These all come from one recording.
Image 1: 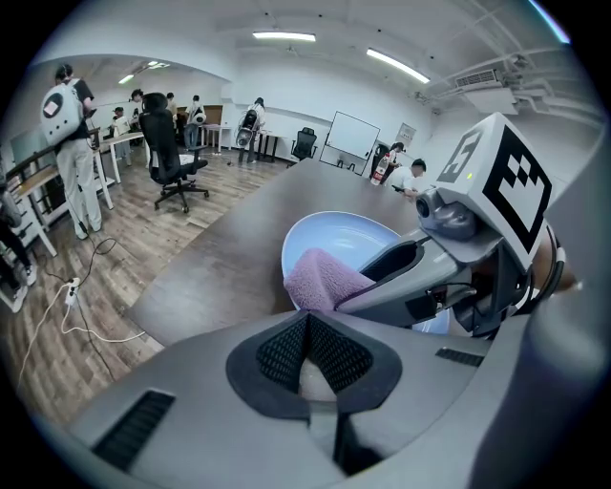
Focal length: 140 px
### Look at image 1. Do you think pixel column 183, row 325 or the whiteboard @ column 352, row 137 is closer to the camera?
pixel column 183, row 325

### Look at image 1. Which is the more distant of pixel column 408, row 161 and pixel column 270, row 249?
pixel column 408, row 161

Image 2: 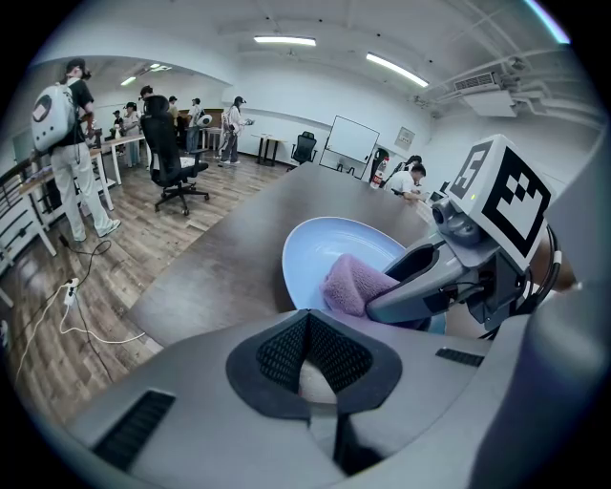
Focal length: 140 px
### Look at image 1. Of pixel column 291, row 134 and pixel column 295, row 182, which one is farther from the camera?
pixel column 291, row 134

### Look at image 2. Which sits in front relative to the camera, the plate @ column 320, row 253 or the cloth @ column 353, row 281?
the cloth

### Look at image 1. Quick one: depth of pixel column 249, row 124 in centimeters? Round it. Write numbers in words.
two hundred eighty-three centimetres

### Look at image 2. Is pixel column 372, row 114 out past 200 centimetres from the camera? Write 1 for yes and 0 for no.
1

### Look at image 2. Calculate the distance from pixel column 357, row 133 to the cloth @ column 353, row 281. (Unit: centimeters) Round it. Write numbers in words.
four hundred thirty-three centimetres

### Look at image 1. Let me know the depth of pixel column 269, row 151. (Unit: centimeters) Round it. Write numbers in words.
three hundred eighty-nine centimetres

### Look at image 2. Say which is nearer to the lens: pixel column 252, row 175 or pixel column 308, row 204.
pixel column 308, row 204

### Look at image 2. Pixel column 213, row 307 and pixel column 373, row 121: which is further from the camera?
pixel column 373, row 121

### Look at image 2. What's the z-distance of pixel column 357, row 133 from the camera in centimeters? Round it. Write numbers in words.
three hundred thirteen centimetres

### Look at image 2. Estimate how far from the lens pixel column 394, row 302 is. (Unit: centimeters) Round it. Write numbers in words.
eleven centimetres

